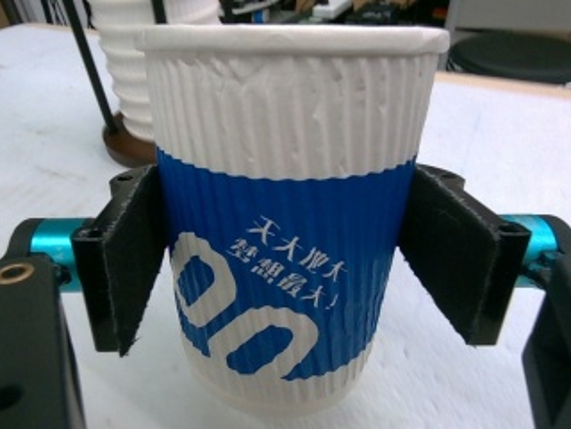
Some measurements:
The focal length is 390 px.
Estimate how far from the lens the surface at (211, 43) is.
2.4 inches
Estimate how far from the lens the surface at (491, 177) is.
9.2 inches
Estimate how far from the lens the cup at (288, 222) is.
2.9 inches
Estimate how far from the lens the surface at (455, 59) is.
38.2 inches
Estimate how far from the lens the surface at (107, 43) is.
8.6 inches
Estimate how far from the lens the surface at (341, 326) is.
3.4 inches
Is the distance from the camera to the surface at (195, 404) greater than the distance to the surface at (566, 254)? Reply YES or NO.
YES
